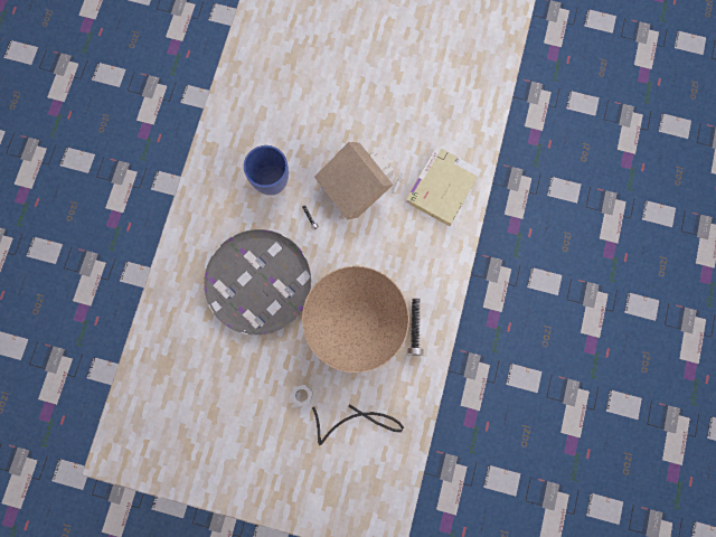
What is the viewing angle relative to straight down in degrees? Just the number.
11

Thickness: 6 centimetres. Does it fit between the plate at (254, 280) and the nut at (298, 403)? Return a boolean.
True

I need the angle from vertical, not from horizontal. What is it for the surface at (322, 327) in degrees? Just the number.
45

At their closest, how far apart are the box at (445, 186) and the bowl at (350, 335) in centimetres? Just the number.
15

